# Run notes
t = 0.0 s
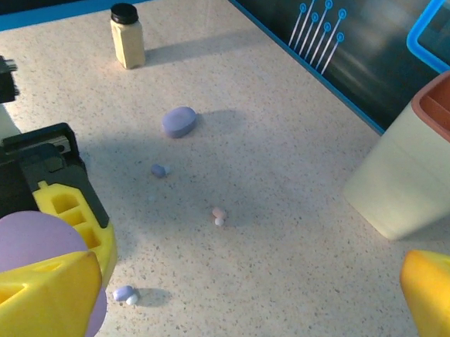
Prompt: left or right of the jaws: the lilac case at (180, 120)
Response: Left.

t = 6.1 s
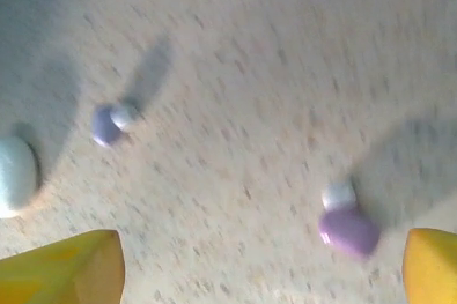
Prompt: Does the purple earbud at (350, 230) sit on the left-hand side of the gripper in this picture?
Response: No.

